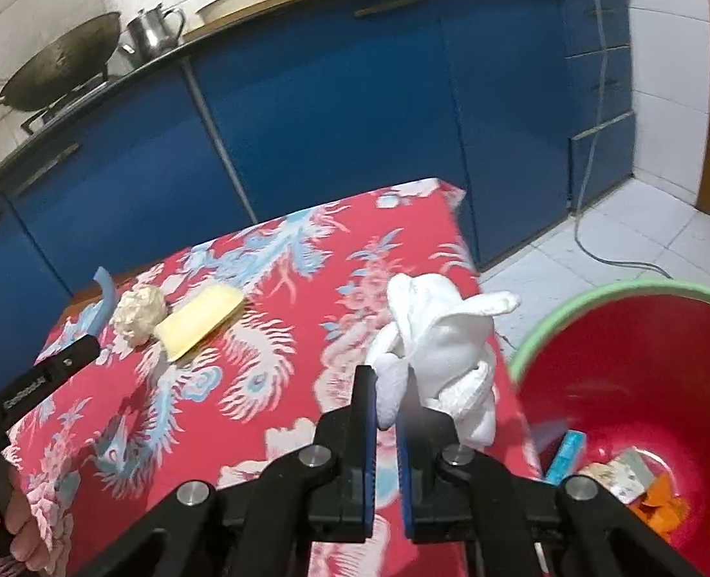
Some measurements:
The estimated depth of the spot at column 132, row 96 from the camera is 49.6cm.
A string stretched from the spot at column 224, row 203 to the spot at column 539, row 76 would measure 77.3cm.
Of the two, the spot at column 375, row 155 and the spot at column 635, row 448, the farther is the spot at column 375, row 155.
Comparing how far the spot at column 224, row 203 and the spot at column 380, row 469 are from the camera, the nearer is the spot at column 380, row 469.
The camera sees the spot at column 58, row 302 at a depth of 59.1cm.
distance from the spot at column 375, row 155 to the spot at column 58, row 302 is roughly 67.7cm
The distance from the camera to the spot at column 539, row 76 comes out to 78.2cm.
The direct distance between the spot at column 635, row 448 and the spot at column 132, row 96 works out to 84.3cm.
